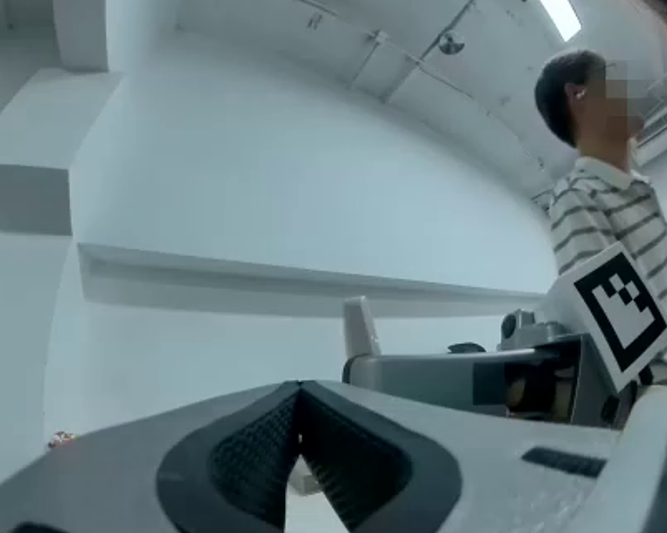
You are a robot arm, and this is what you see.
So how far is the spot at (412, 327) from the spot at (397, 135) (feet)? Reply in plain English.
Around 4.8ft.
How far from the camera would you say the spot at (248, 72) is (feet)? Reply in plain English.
That's 4.2ft.
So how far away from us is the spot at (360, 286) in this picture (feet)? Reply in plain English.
It's 4.1ft away.
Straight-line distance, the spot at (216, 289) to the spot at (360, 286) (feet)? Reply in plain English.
They're about 2.3ft apart.
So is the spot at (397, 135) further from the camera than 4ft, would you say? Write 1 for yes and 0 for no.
1
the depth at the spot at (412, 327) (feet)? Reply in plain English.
Approximately 4.4ft.
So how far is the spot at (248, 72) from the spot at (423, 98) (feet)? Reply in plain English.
Close to 5.4ft.
